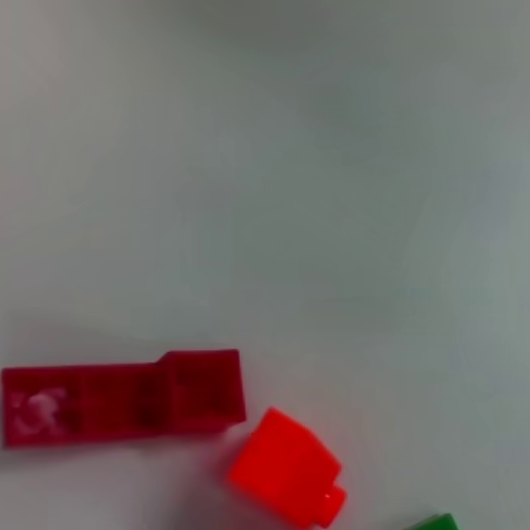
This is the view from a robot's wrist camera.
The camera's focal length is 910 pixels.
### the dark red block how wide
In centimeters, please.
About 1.6cm, judging by the image.

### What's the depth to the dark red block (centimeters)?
The depth is 18.8cm.

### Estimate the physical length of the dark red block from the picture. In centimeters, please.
I'd say 4.8cm.

